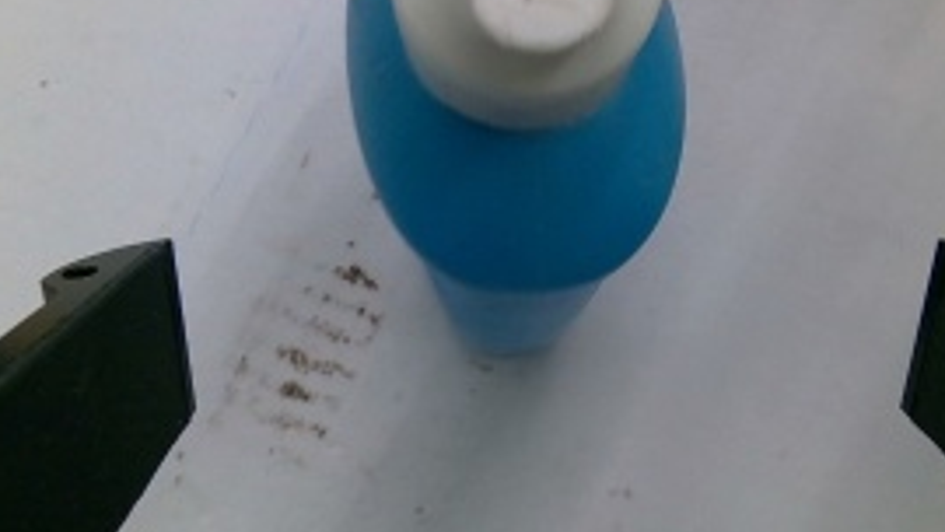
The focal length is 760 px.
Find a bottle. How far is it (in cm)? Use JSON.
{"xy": [512, 47], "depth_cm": 7.8}
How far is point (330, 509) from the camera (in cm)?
25.9
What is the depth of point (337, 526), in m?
0.26
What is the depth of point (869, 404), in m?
0.26
